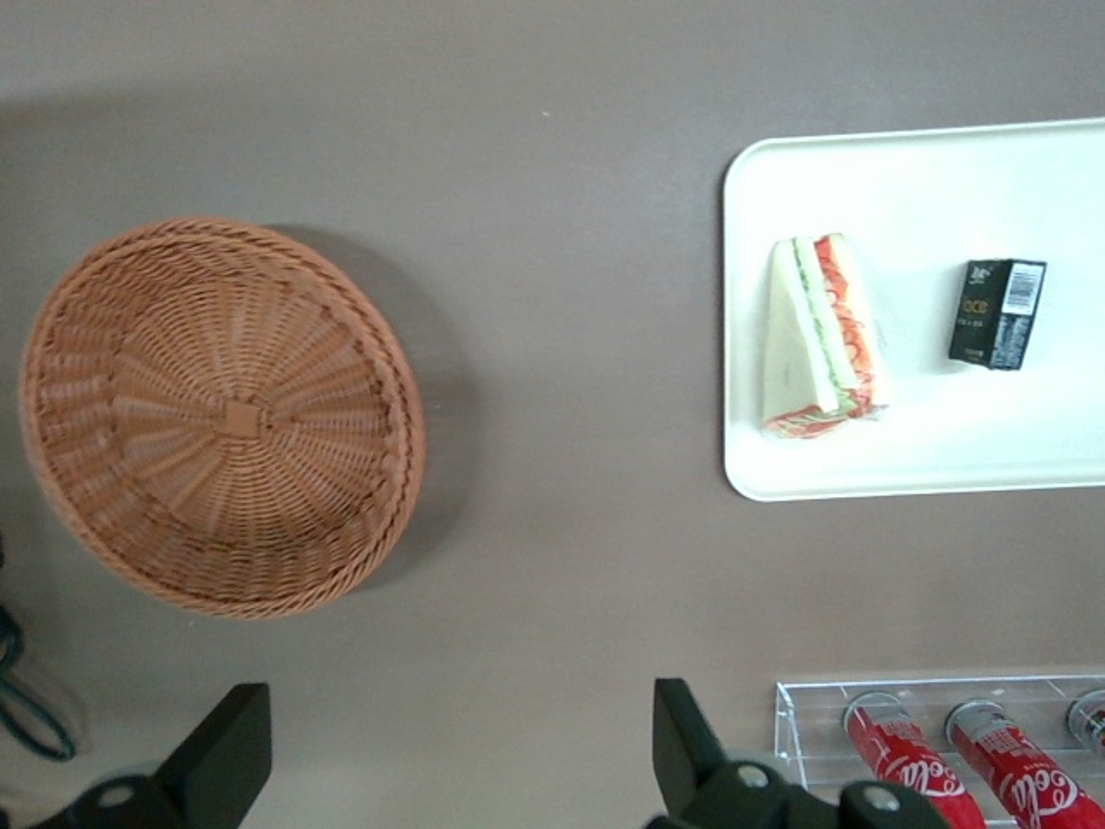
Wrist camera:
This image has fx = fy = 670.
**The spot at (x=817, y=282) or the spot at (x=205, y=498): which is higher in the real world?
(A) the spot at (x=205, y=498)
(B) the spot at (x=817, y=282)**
(B) the spot at (x=817, y=282)

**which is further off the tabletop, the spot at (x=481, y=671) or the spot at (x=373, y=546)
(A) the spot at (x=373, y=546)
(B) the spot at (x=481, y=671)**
(A) the spot at (x=373, y=546)

